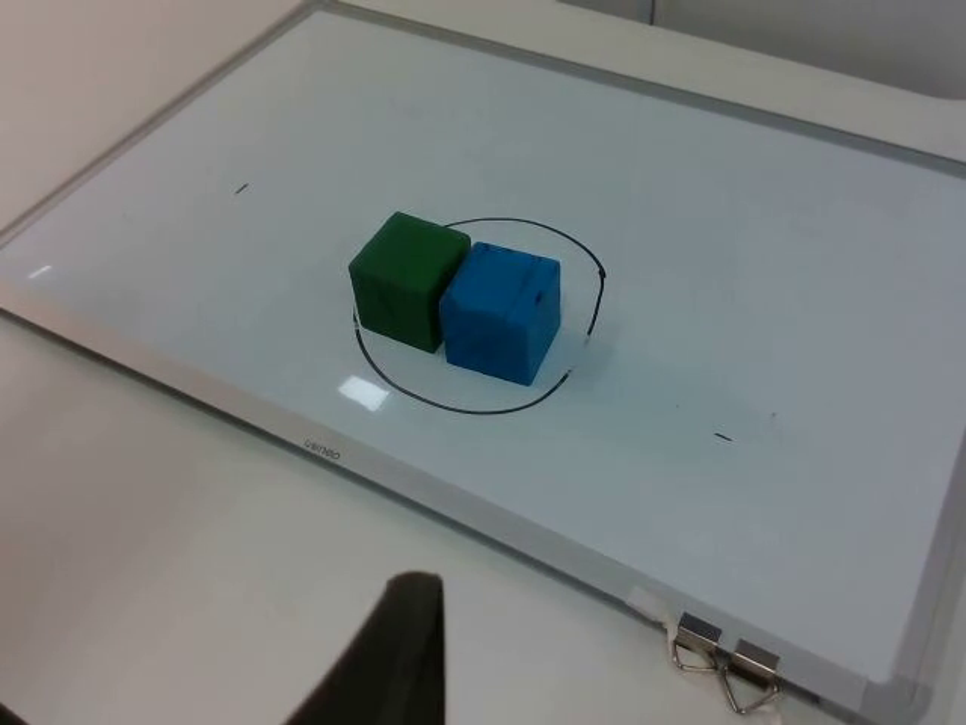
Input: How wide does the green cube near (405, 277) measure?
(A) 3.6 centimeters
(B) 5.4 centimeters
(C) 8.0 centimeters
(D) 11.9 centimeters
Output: (B) 5.4 centimeters
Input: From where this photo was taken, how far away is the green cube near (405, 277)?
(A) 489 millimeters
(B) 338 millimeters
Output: (A) 489 millimeters
